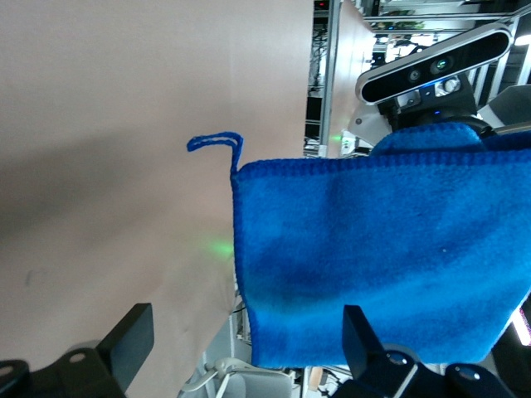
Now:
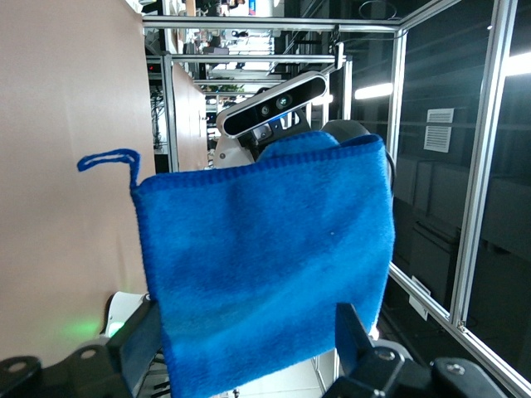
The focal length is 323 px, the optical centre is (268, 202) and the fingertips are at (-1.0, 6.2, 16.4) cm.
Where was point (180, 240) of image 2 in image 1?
[271, 228]
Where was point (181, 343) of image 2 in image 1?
[265, 315]
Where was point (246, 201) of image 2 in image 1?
[346, 199]
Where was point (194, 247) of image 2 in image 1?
[284, 237]
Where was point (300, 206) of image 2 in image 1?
[410, 212]
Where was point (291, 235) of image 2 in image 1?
[391, 244]
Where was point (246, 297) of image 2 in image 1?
[329, 297]
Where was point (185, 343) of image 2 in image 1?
[268, 316]
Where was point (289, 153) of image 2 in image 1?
[410, 149]
